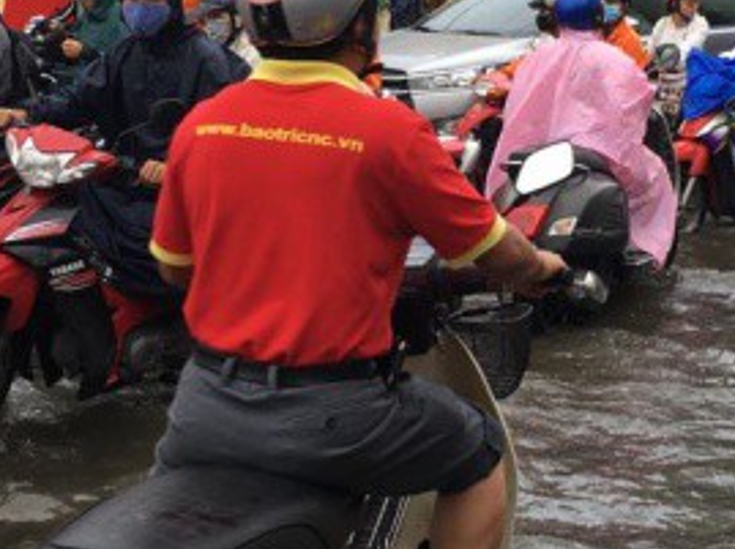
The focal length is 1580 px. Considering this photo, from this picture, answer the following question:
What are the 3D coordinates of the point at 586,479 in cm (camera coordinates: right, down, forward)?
(76, 71, 554)

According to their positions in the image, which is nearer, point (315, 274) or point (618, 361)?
point (315, 274)

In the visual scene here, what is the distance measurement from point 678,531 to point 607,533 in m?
0.23

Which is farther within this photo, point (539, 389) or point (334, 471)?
point (539, 389)

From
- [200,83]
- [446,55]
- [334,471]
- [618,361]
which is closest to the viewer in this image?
[334,471]

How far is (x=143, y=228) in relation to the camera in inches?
223

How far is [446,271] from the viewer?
3.09 meters

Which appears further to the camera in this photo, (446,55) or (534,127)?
(446,55)

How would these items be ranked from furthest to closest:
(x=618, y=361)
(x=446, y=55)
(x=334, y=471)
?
(x=446, y=55) → (x=618, y=361) → (x=334, y=471)

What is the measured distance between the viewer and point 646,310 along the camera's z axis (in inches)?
321

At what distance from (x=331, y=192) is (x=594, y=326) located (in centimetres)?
521

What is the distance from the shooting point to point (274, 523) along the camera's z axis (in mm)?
2629

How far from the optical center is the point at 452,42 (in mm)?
11175

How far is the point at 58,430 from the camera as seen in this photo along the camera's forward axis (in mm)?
6179

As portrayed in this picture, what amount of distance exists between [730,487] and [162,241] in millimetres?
2951

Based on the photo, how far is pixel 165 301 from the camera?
578 cm

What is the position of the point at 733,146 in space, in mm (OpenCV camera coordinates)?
(2345, -818, 10003)

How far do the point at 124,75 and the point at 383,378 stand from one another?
11.3 feet

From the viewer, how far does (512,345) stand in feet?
11.4

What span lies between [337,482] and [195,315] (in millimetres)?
417

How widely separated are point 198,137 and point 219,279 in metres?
0.26

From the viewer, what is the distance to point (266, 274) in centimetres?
281

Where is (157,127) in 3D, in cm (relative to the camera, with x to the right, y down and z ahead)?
(-76, -54, 580)
